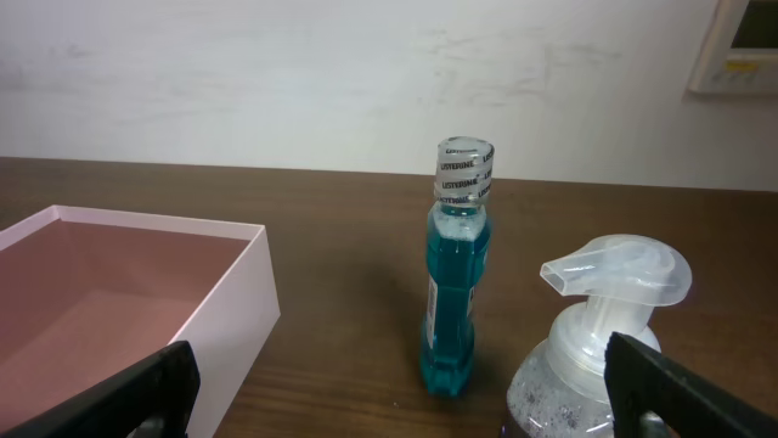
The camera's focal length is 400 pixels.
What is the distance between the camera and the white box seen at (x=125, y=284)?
14.3 inches
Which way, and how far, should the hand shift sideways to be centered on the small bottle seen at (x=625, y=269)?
3.3 inches to the right
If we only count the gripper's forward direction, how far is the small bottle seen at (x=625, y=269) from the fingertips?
1.9 inches
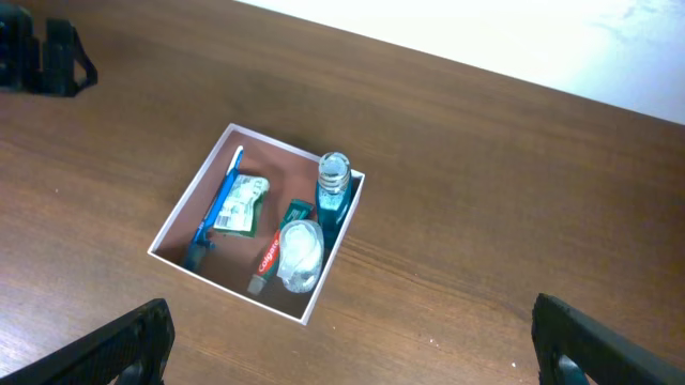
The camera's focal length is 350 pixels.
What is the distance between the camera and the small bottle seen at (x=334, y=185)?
13.9 inches
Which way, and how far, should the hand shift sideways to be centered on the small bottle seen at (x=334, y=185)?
0.3 inches to the left
